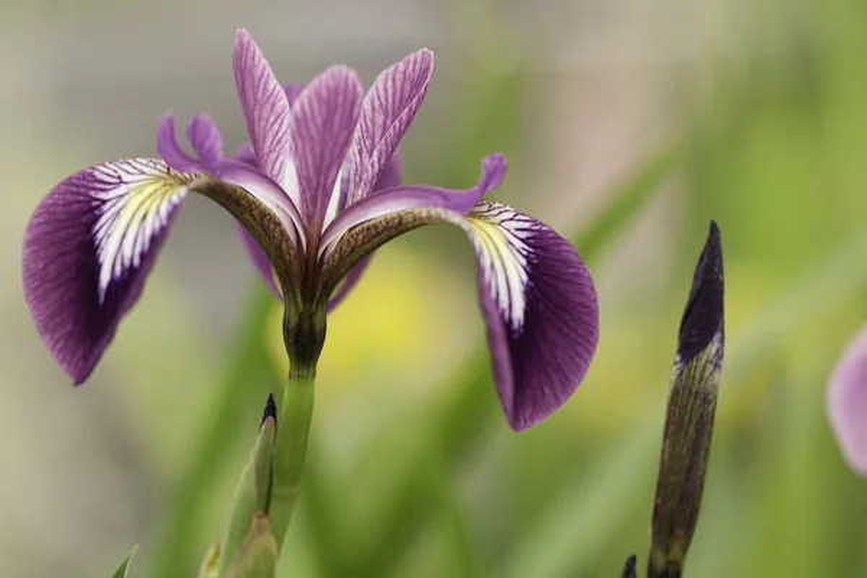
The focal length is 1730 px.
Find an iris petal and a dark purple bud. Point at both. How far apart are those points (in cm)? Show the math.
Iris petal: at (510, 299), depth ≈ 22.5 cm
Dark purple bud: at (704, 301), depth ≈ 23.3 cm
Offset across the image ≈ 2.6 cm
Depth offset = 23.3 - 22.5 = 0.8 cm
Total distance = sqrt(offset across the image^2 + depth offset^2) = sqrt(2.6^2 + 0.8^2) = 2.7 cm
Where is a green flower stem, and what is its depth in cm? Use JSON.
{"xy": [291, 448], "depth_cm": 23.0}
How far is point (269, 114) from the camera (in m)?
0.244
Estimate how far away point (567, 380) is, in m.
0.225
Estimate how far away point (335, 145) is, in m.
0.236
